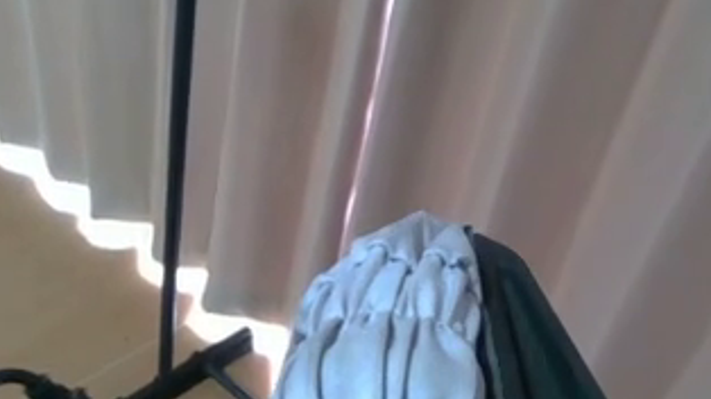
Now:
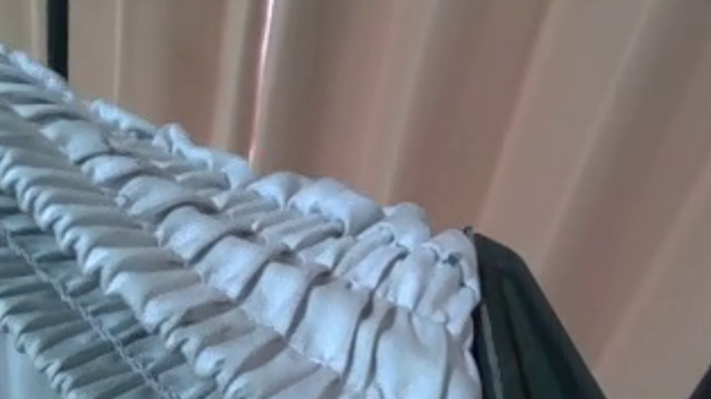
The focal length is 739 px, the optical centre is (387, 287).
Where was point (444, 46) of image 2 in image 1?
[571, 4]
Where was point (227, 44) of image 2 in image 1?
[348, 1]
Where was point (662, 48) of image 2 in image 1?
out of view
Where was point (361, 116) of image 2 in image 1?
[478, 76]
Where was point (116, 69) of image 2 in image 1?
[239, 23]
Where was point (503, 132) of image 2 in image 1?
[626, 95]
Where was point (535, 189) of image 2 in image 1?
[653, 155]
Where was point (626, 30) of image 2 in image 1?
out of view
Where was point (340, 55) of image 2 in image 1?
[462, 13]
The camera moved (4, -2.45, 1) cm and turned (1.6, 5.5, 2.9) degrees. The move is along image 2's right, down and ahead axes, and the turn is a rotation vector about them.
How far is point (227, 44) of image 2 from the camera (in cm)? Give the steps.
In image 1: (348, 1)
Lens distortion: small
Corrected for the turn = (348, 1) rotated by (-1.6, -5.5, -2.9) degrees = (263, 26)
Parallax in x = 263 − 227 = 36 px
Pixels from centre = 263 − 387 = -124 px
Depth = (focal length × move right − pixels from centre × move ahead) / parallax = (739 × 4 − (-124) × 1) / 36 = (2956 − (-124)) / 36 = 3080 / 36 = 85.6 cm
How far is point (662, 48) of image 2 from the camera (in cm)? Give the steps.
In image 1: out of view, so can't triangulate
Depth by eye ≈ 67.5 cm
